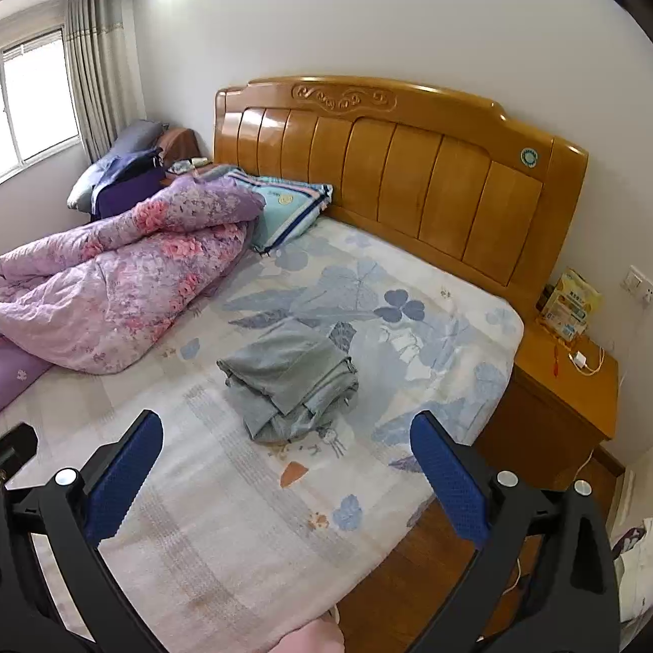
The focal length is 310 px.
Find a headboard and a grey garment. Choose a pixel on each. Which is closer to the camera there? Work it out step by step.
Headboard: pixel (428, 169), depth ≈ 80.7 cm
Grey garment: pixel (291, 379), depth ≈ 62.3 cm
Comparison: 62.3 < 80.7
Closer to the camera: grey garment
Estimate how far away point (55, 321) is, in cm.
70.1
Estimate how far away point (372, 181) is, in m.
0.98
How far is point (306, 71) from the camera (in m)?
1.00
